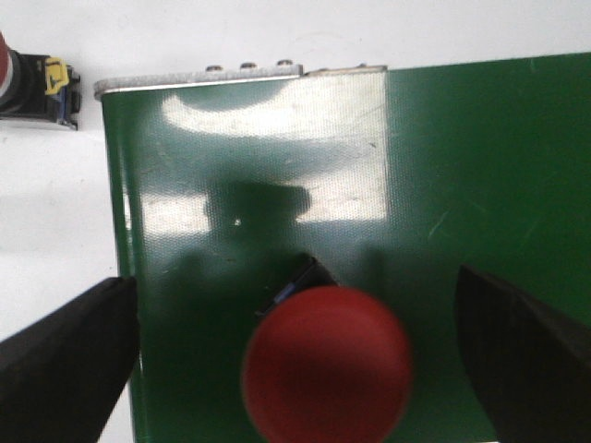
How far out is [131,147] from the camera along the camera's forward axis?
0.565 feet

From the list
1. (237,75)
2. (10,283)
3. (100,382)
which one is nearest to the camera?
(100,382)

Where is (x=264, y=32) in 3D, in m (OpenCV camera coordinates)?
(-0.017, -0.090, 0.244)

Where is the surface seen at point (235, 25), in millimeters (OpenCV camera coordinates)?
(-33, -94, 243)

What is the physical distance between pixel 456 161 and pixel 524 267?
49 mm

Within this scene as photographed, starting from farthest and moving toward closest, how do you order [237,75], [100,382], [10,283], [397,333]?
[10,283], [237,75], [397,333], [100,382]

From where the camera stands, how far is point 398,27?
0.246 metres

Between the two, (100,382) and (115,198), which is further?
(115,198)

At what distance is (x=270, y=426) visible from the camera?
11.1 centimetres

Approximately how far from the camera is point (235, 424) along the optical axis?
0.174 metres

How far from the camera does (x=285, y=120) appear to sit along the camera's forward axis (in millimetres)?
175

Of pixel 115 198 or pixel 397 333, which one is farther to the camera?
pixel 115 198

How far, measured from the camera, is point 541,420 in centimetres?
7.3

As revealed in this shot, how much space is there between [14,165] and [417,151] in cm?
20.2

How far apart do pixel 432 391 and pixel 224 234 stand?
102 millimetres

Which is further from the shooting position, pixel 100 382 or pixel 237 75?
pixel 237 75

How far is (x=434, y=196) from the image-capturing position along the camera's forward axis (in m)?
0.178

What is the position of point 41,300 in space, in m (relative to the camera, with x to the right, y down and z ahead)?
(-0.133, 0.052, 0.237)

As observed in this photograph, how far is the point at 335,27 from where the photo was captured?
0.245 meters

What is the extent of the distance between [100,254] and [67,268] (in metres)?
0.018

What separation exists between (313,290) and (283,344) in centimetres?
1.7

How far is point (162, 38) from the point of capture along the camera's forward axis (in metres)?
0.241

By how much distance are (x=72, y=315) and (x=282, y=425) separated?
2.32 inches
